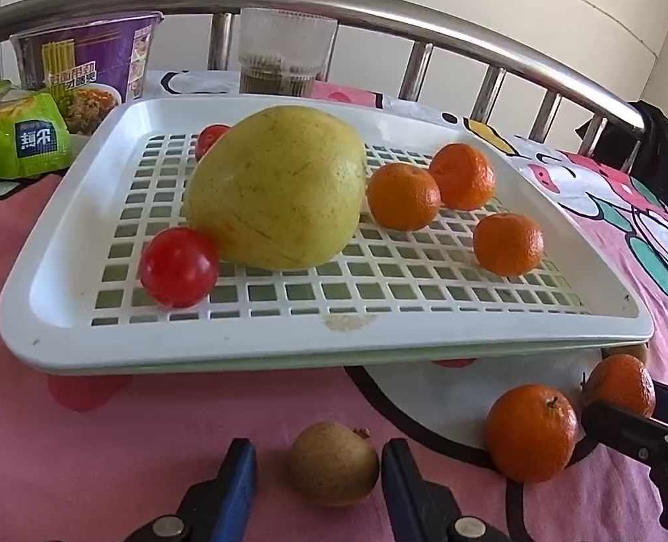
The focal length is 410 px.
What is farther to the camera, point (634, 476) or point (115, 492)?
point (634, 476)

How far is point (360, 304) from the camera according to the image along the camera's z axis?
0.170 meters

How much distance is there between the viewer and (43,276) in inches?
4.63

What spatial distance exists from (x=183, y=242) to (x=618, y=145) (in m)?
0.927

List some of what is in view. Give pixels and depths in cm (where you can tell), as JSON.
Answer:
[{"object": "purple noodle cup", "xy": [84, 68], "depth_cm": 23.6}, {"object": "big yellow-green pear", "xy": [276, 188], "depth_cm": 13.4}, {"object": "small brown fruit", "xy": [331, 462], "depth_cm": 10.4}, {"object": "white slotted tray", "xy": [218, 345], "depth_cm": 10.7}, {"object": "ribbed glass", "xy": [287, 55]}, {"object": "steel rail", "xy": [390, 16], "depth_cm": 49.1}]

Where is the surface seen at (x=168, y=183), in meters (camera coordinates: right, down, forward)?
(-0.094, -0.054, 0.220)

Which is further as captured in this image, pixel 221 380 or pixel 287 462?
pixel 221 380

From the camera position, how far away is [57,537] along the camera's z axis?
79 millimetres

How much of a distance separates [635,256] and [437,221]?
0.282 metres

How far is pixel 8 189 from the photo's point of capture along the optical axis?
0.198 m

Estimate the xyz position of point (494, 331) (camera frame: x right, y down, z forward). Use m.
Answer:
(0.057, 0.020, 0.134)

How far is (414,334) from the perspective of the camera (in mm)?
124

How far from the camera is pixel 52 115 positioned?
0.706 ft

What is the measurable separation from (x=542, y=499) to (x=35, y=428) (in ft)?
0.626

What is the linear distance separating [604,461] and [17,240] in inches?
12.42

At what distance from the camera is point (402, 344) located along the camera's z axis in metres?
0.121

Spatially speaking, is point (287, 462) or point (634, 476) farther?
point (634, 476)

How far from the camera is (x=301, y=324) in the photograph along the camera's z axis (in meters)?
0.118
